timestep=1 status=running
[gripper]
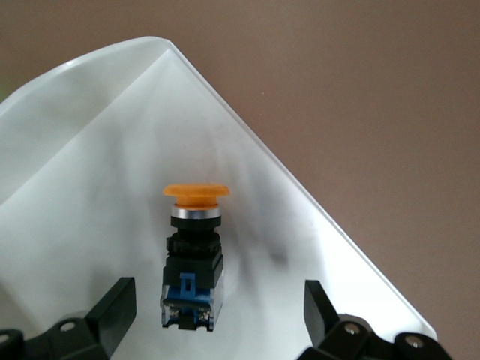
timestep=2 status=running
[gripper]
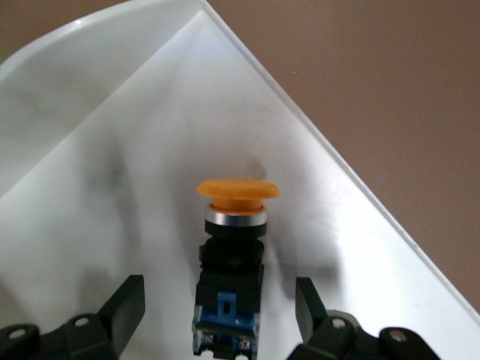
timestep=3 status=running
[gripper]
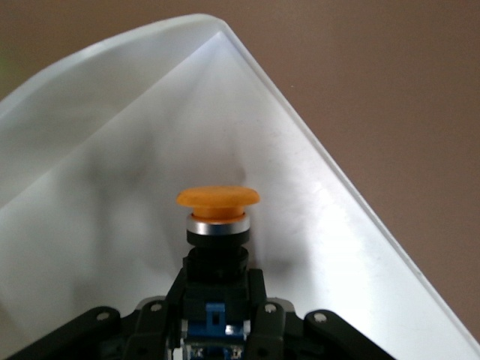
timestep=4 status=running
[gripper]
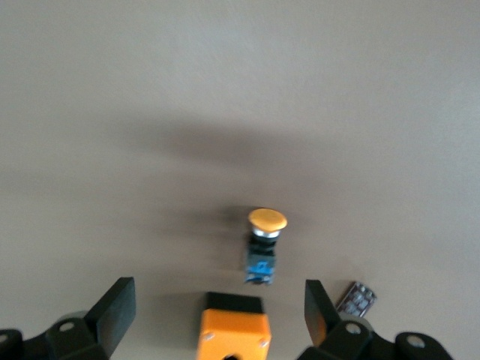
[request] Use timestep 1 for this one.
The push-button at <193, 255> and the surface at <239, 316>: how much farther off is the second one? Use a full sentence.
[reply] Seen from the camera, the surface at <239, 316> lies further off than the push-button at <193, 255> by about 2.8 cm.
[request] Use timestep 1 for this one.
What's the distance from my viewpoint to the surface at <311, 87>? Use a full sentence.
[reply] The estimated depth of the surface at <311, 87> from the camera is 40.0 cm.
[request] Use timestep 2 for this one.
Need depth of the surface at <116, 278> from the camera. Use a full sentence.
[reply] In camera coordinates, the surface at <116, 278> has a depth of 17.4 cm.
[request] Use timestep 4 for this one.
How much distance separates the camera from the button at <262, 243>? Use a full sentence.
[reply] Seen from the camera, the button at <262, 243> lies at a depth of 30.9 cm.
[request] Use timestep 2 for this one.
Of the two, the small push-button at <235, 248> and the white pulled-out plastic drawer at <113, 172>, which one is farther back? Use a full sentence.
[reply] Between the small push-button at <235, 248> and the white pulled-out plastic drawer at <113, 172>, the greater distance from the camera belongs to the white pulled-out plastic drawer.
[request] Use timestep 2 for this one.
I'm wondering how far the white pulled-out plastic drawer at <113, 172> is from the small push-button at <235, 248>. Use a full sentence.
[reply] In the real scene, the small push-button at <235, 248> and the white pulled-out plastic drawer at <113, 172> are separated by 9.2 cm, point to point.
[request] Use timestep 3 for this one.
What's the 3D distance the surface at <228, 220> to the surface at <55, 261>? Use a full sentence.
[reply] distance from the surface at <228, 220> to the surface at <55, 261> is roughly 11.8 cm
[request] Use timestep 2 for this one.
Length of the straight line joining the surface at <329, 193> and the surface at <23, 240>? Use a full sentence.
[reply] The distance of the surface at <329, 193> from the surface at <23, 240> is about 18.8 cm.
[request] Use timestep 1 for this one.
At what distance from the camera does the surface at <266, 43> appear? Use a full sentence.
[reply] From the look of it, the surface at <266, 43> is 41.0 cm from the camera.
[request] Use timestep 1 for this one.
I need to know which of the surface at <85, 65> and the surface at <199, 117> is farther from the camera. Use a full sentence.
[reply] Ranking the surface at <85, 65> and the surface at <199, 117> by depth, the farther comes out as the surface at <199, 117>.
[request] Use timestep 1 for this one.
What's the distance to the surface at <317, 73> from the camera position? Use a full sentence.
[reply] The distance from the camera to the surface at <317, 73> is 40.0 cm.
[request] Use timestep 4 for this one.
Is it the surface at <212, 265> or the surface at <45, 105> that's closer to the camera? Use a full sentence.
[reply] Of the surface at <212, 265> and the surface at <45, 105>, the one in front from the camera's view is the surface at <45, 105>.
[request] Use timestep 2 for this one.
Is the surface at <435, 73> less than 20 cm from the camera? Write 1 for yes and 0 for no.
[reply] 0
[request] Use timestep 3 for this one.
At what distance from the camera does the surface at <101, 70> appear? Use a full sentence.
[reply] The range from the camera to the surface at <101, 70> is 13.0 cm.
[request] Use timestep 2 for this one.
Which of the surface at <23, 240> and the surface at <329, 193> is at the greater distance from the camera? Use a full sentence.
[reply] Between the surface at <23, 240> and the surface at <329, 193>, the object deeper in the scene is the surface at <23, 240>.
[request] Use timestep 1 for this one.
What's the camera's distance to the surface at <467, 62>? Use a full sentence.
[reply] From the lens, the surface at <467, 62> is about 37.7 cm away.
